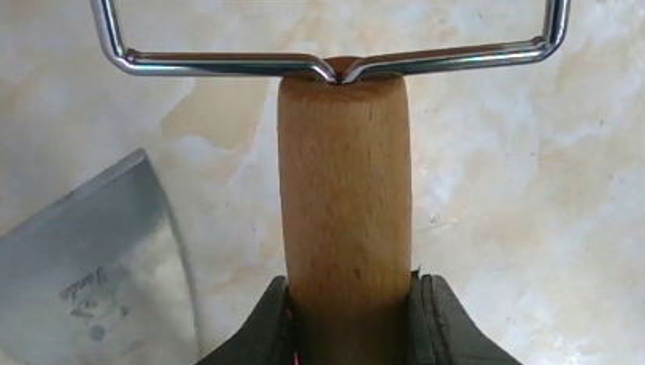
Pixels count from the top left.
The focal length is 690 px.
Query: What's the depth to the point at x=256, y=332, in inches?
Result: 4.4
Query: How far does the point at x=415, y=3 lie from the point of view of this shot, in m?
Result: 0.229
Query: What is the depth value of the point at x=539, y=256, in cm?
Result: 25.9
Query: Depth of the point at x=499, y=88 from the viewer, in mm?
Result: 239
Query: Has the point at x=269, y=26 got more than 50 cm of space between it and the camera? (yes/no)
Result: No.
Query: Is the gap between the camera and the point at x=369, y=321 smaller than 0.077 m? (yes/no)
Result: No.
